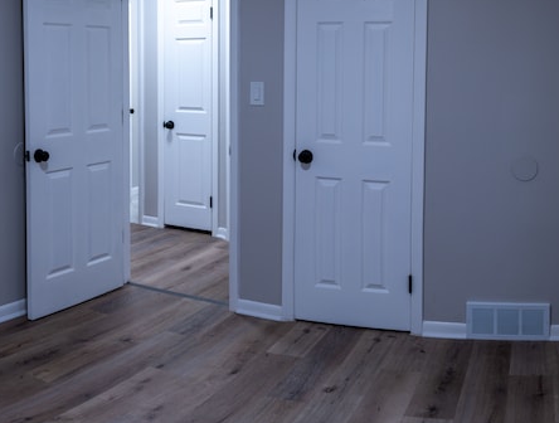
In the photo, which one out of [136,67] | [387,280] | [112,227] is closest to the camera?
[387,280]

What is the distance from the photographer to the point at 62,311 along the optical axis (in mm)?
4362

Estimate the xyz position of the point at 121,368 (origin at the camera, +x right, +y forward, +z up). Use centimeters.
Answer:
(-72, 355, -71)

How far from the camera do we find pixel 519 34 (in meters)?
3.66

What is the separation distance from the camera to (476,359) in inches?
142

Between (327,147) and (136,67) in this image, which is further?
(136,67)

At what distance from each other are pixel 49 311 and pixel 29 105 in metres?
1.13

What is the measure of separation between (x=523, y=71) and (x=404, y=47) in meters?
0.59

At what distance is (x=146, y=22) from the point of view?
6.41 meters

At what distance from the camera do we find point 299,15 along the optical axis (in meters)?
3.96

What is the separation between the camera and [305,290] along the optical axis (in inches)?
163

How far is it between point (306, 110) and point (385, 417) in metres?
1.69

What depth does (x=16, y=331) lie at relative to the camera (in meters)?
4.04

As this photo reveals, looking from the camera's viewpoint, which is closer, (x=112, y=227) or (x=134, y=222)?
(x=112, y=227)

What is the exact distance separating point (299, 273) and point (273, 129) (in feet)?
2.58

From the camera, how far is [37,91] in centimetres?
408

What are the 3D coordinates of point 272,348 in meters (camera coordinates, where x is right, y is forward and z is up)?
(-0.03, 3.79, -0.67)

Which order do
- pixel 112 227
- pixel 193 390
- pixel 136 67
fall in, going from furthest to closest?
pixel 136 67, pixel 112 227, pixel 193 390

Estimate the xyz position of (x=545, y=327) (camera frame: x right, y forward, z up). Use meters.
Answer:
(1.33, 3.80, -0.58)

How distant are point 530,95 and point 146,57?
371 cm

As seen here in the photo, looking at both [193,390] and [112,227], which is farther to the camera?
[112,227]

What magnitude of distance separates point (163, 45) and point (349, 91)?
284 centimetres

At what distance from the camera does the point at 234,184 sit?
13.9 ft
